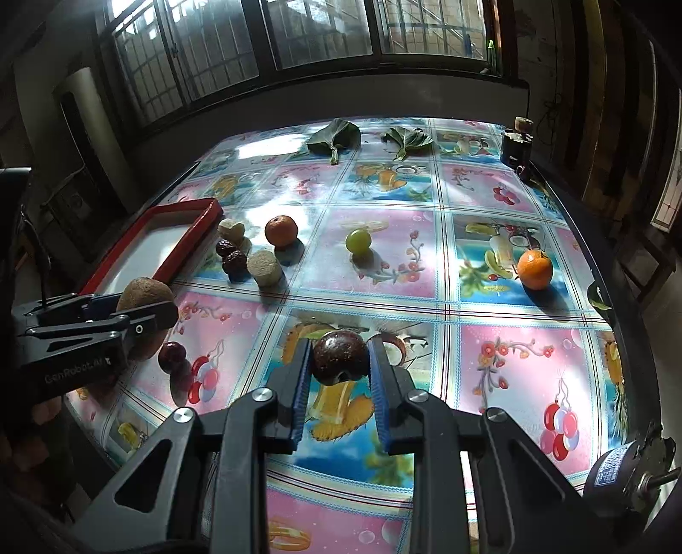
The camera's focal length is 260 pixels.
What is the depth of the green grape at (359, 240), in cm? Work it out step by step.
True size ≈ 2.6 cm
Opposite edges: (349, 251), (368, 232)
Size in pixels = √((368 - 349)² + (251 - 232)²) = 27 px
Distance = focal length · true size / size in pixels = 260 · 2.6 / 27 = 25.0 cm
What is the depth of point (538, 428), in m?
0.119
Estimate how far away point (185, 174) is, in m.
0.568
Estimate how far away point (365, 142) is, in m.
0.471
